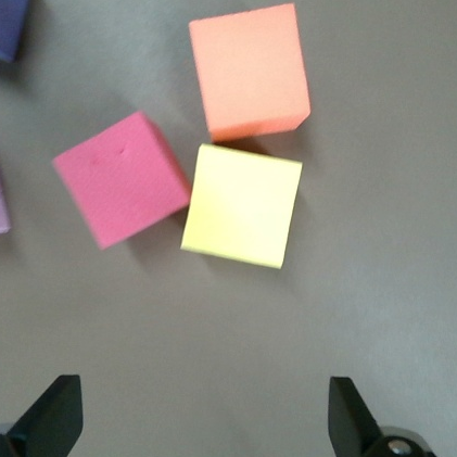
Drawing a vertical line through the pink block at (x=125, y=179), how many of the orange block at (x=248, y=54) and the pink block at (x=125, y=179) lie strictly to its right in the picture: one or none? One
Pushing the pink block at (x=125, y=179) in a straight line until it touches the yellow block at (x=243, y=193): which way does the pink block at (x=125, y=179) travel in the camera's view, right or left? Right
